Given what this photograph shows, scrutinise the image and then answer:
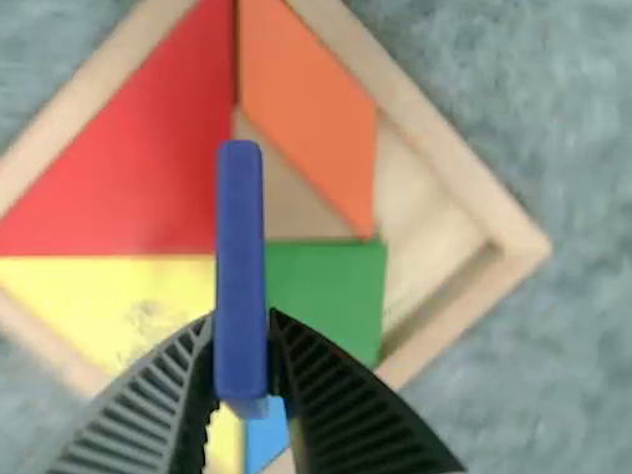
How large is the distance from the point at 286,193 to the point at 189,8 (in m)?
0.05

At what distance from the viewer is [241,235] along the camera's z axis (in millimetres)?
111

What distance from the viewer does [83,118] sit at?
0.507 ft

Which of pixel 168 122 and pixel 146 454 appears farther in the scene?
pixel 168 122

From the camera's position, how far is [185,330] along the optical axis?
0.11 m

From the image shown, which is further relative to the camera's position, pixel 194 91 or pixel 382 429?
pixel 194 91

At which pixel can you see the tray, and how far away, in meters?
(463, 166), 0.157 meters

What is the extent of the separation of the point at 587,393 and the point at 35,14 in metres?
0.20

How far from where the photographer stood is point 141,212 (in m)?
0.16

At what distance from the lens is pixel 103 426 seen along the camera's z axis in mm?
88

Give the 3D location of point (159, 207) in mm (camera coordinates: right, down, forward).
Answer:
(-45, -9, 159)

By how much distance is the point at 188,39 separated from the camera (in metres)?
0.15

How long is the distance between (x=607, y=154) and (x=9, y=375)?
19.0cm

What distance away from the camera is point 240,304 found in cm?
10.8

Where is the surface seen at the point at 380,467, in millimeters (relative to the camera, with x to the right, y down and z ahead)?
(10, 35, 85)

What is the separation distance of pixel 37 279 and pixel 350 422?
4.43 inches

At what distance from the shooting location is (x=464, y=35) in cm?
15.5

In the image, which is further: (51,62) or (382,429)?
(51,62)
